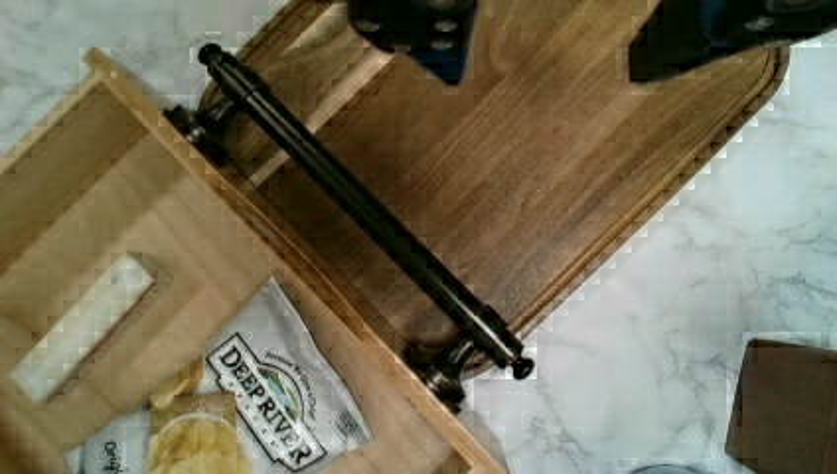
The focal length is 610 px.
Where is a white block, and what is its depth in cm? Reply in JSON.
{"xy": [83, 326], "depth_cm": 41.4}
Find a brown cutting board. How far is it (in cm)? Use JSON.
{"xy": [551, 178], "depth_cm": 45.6}
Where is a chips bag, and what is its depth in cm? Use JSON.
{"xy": [267, 405], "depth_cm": 40.3}
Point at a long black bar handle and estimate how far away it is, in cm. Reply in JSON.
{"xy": [366, 212], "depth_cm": 39.0}
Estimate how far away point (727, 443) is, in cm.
44.5
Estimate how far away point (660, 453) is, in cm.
44.8
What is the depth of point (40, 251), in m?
0.456
